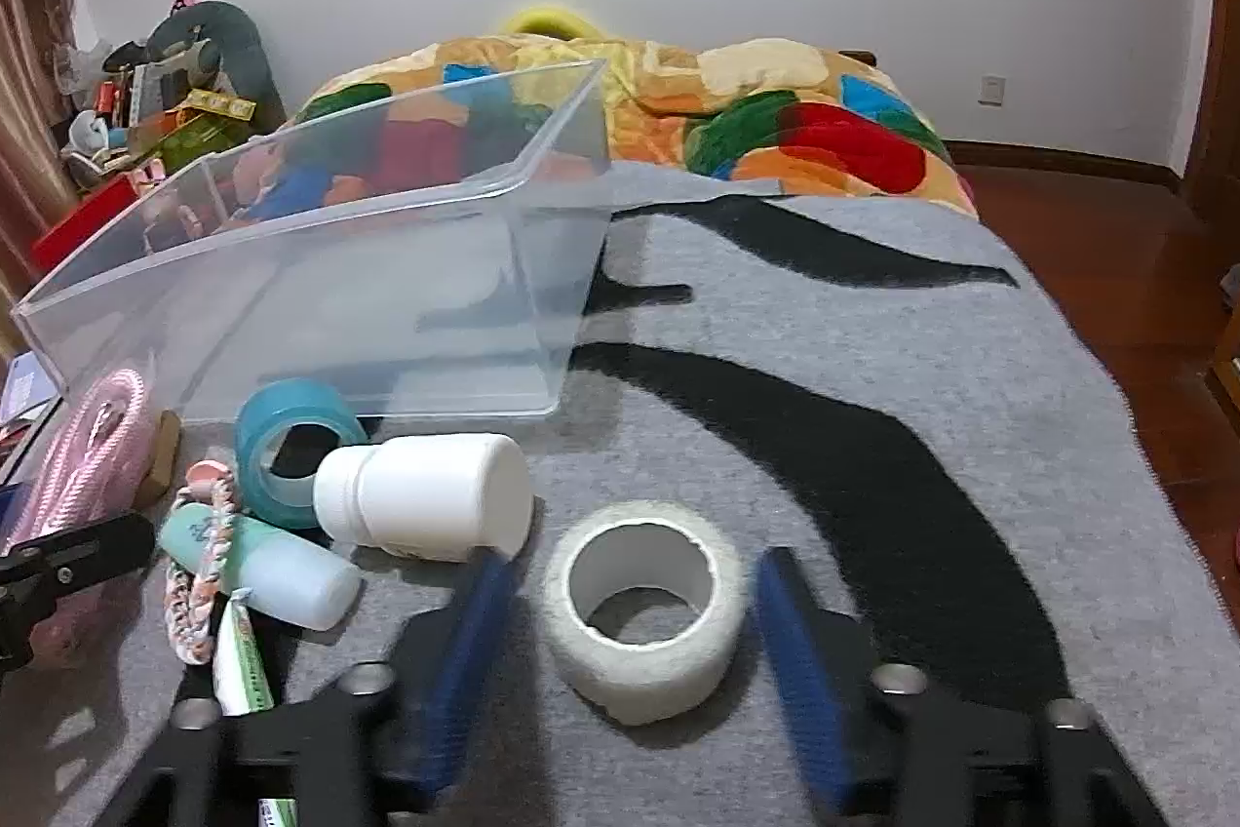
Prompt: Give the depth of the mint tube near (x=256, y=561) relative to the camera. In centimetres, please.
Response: 12.7

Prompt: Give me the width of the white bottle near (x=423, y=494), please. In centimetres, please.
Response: 2.8

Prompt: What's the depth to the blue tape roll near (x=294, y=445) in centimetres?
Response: 18.1

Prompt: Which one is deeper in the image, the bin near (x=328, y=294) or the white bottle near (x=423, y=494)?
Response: bin

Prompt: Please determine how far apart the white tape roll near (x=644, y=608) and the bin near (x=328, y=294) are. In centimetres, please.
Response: 11.6

